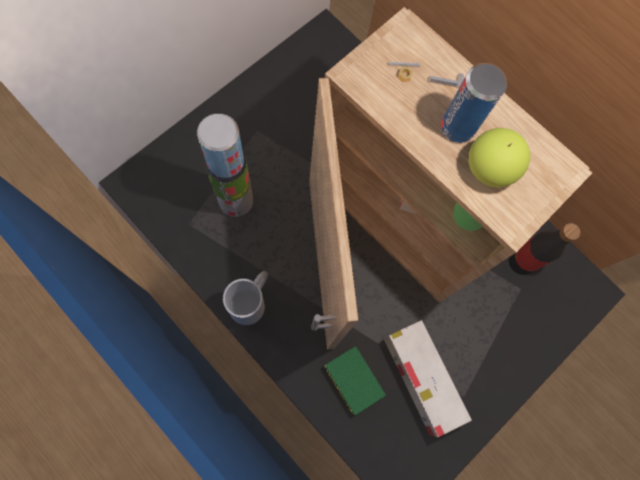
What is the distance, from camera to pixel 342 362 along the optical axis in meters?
1.155

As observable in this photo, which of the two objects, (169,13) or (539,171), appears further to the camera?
(169,13)

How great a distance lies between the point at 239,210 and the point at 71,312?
51.7cm

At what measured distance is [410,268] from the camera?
4.038ft

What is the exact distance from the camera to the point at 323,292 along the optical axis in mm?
1154

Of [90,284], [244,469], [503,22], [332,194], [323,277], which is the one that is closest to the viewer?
[332,194]

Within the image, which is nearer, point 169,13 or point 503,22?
point 169,13

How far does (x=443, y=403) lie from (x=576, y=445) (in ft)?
4.146

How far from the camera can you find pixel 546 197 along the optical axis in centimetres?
83.9

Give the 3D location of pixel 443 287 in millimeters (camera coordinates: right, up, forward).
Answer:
(259, -100, 1223)

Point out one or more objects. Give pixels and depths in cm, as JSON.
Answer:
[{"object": "can", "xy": [221, 145], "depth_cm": 93.0}, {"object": "bottle", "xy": [542, 249], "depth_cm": 111.3}]

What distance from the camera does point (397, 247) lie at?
1242 millimetres

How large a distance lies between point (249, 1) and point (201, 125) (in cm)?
36.4

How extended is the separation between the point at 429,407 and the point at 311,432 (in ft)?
3.403

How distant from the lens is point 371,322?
121.0cm

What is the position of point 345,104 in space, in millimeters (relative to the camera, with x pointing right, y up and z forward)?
(44, 235, 1010)

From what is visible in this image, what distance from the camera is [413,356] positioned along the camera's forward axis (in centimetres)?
112.8

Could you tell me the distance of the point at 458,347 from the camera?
120.6cm
